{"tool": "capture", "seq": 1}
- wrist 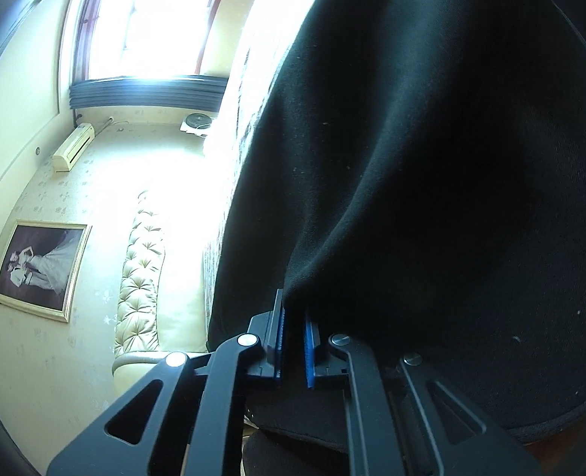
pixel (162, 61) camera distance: 2.01 meters
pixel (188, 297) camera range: 1.15 meters
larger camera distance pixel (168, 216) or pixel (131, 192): Pixel (131, 192)
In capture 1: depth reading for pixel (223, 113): 1.01 meters
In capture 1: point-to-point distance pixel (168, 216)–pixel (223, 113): 0.86 meters
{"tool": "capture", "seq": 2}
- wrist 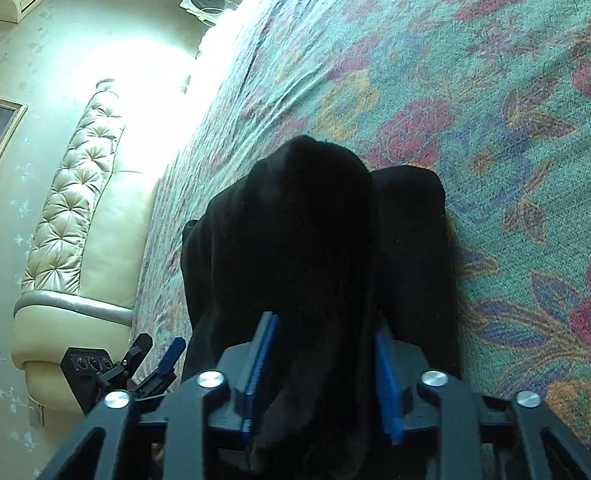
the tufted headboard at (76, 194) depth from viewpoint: 1.27 meters
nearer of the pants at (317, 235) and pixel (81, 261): The pants at (317, 235)
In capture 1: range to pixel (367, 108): 0.09 meters
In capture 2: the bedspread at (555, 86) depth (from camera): 0.11 meters
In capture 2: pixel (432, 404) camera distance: 0.07 meters
